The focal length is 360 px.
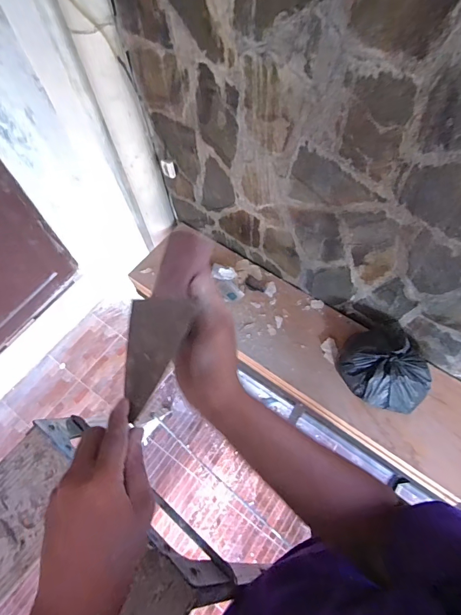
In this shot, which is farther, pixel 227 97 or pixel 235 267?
pixel 235 267

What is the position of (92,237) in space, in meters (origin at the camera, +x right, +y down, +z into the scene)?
(-0.857, -0.432, 2.267)

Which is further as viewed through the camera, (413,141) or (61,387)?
(61,387)

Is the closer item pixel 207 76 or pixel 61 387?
pixel 207 76

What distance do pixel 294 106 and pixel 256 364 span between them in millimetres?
693

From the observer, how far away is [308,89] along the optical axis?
67.2 centimetres

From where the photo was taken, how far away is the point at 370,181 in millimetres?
740

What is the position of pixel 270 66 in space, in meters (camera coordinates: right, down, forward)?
(0.075, -0.452, 0.684)

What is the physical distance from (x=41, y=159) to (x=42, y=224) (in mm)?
341

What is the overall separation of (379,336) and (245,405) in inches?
29.05

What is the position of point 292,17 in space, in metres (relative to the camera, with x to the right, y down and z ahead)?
(0.102, -0.474, 0.596)

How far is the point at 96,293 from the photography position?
2.471 m

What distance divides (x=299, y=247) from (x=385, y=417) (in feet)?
1.756

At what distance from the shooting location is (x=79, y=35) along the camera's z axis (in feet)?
2.736

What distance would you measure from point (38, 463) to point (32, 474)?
0.038 feet

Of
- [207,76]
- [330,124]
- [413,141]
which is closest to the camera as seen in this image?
[413,141]

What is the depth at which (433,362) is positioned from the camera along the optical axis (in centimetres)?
109.2

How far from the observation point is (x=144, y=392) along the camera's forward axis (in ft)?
1.041

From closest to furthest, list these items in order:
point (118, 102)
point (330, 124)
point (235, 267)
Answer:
point (330, 124)
point (118, 102)
point (235, 267)

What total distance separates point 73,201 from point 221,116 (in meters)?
1.499

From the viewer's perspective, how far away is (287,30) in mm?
618

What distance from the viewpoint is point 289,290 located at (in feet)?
4.009

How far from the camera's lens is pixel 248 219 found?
43.59 inches
